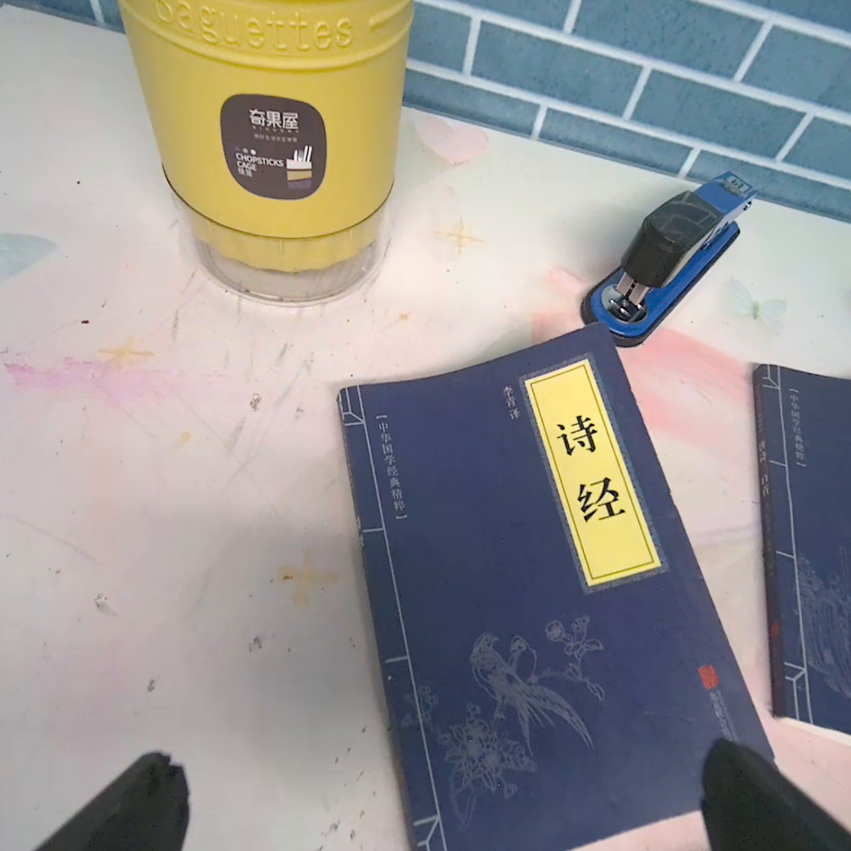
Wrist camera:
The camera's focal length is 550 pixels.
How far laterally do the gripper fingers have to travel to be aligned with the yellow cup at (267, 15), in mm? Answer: Left by 56 mm.
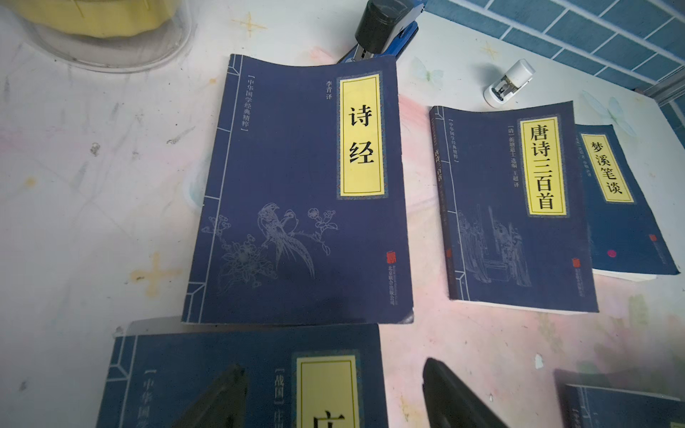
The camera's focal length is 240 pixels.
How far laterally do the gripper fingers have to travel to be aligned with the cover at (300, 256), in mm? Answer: Left by 21 mm.
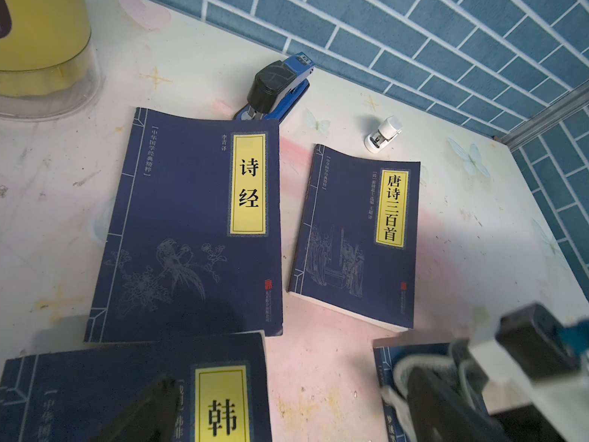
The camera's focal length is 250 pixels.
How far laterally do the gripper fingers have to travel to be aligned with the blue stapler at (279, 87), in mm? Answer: Left by 13 mm.
